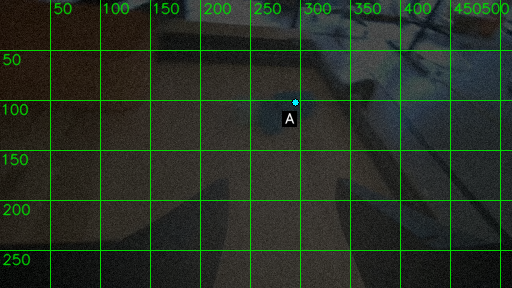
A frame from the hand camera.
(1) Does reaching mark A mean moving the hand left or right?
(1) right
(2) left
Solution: 1
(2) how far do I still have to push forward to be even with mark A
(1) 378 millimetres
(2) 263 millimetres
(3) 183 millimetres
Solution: 2
